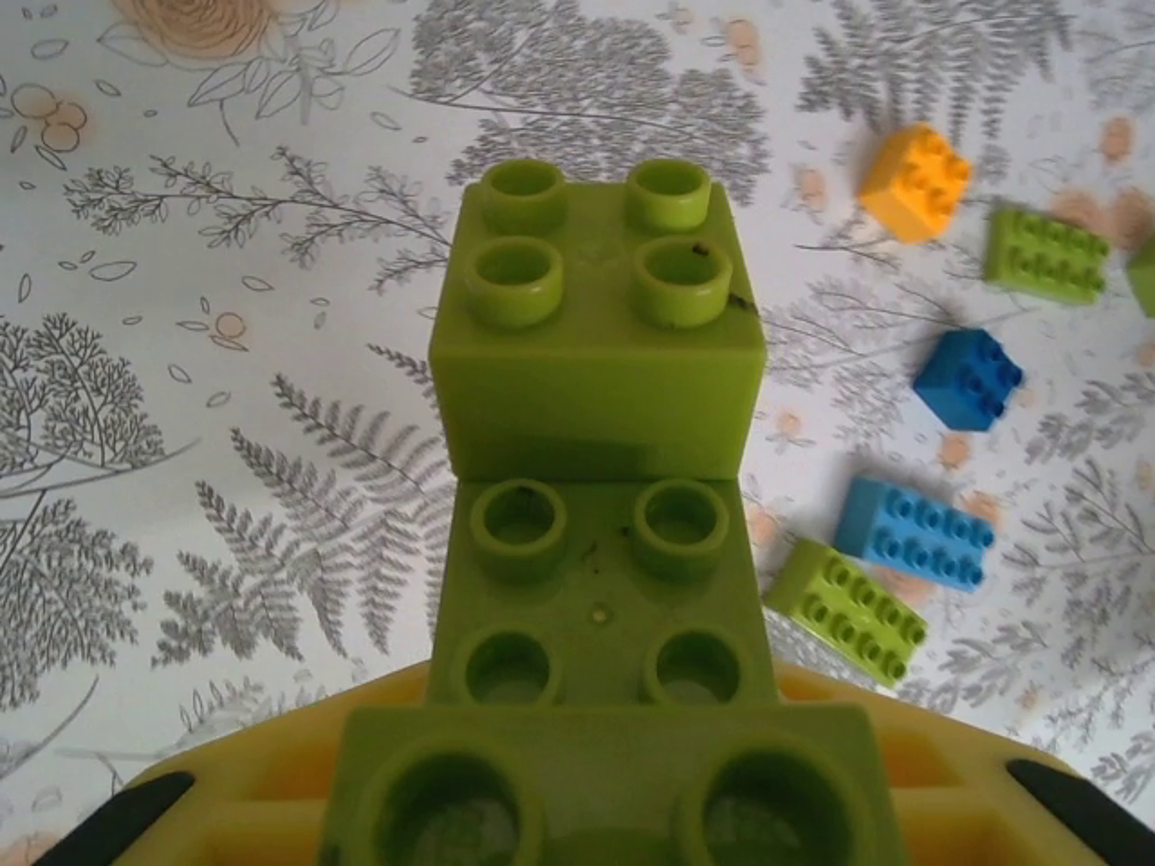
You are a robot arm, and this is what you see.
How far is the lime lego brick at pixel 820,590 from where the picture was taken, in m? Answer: 0.264 metres.
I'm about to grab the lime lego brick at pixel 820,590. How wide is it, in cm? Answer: 2.9 centimetres.
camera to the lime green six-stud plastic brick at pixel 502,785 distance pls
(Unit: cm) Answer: 4.9 centimetres.
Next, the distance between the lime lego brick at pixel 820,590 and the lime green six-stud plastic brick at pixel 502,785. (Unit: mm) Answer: 238 millimetres.
